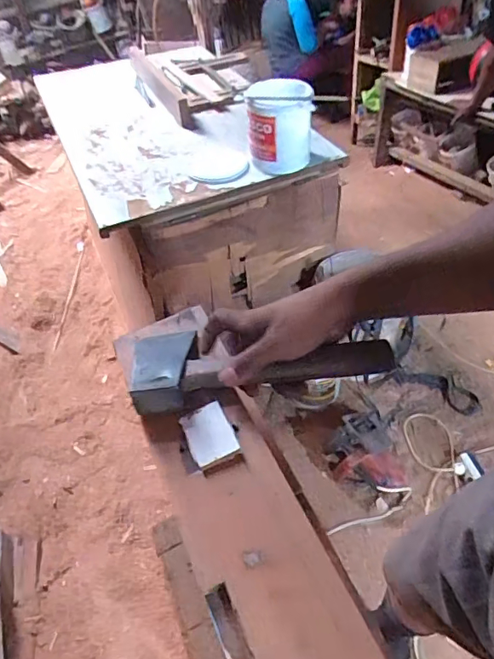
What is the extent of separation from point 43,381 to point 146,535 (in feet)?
2.46

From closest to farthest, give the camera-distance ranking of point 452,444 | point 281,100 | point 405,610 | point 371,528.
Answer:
point 405,610
point 281,100
point 371,528
point 452,444

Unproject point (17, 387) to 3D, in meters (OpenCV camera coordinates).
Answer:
(-0.842, 0.214, 1.803)

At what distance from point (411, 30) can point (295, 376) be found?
191.9 cm

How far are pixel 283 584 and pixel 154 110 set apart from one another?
1551 millimetres

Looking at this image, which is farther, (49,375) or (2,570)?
(49,375)

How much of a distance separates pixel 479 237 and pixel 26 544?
141.7 cm

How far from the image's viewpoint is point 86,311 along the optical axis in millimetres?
2093

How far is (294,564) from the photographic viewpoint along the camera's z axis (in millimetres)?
390

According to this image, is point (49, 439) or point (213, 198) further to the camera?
point (49, 439)

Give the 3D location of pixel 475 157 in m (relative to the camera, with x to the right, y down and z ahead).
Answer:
(0.995, -0.746, 2.138)

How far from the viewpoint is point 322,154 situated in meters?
1.38

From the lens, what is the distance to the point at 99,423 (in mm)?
1680

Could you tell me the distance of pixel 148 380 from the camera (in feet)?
1.62

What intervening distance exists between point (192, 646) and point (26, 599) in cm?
98.1

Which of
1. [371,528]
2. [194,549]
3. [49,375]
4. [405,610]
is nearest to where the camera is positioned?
[194,549]

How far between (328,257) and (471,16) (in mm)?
1234

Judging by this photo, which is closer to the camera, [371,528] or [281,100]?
[281,100]

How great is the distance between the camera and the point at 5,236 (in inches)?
92.78

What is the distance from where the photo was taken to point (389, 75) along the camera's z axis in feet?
7.32

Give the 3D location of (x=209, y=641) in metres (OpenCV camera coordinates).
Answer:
(-0.035, 0.287, 0.451)

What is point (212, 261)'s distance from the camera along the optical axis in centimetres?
146.4

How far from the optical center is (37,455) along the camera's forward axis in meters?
1.61
